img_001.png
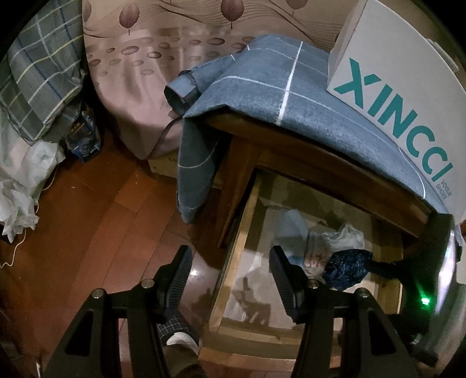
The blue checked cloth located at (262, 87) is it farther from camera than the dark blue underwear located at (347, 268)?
No.
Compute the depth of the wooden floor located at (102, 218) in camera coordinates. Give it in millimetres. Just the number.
492
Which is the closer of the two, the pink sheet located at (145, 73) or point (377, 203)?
point (377, 203)
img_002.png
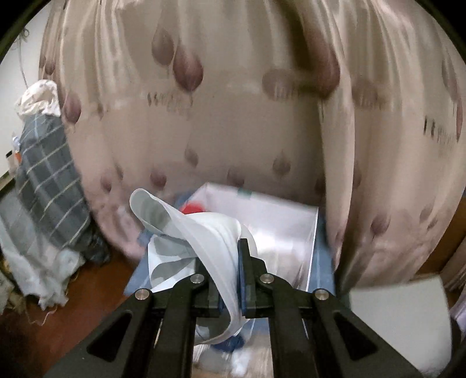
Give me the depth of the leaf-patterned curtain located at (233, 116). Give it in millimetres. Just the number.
438
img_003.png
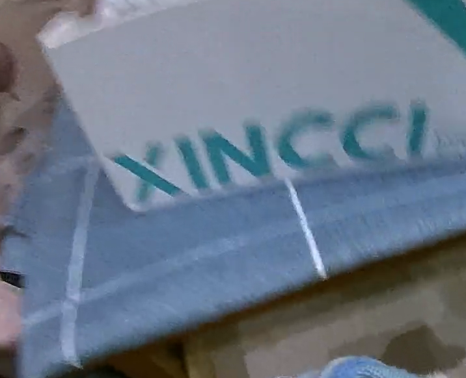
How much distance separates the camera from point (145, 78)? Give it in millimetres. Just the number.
169
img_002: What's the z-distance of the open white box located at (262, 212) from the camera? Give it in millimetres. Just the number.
444
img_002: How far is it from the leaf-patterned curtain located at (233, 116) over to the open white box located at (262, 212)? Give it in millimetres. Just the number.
261
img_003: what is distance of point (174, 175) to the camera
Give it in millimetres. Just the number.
213
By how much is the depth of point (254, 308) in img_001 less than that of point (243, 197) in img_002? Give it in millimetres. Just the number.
212
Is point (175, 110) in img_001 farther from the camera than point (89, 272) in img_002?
No.
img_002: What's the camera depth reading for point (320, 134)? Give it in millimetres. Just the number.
401
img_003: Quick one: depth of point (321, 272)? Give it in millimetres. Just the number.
163
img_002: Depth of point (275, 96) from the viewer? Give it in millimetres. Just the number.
370
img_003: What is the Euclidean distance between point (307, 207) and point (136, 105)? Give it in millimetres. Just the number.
95
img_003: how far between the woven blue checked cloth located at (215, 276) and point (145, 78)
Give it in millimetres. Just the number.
93
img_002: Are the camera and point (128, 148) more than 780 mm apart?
No.
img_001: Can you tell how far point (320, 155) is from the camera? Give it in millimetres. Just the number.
102
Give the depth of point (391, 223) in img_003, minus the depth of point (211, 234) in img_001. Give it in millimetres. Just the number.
-361
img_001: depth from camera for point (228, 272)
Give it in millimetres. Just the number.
190
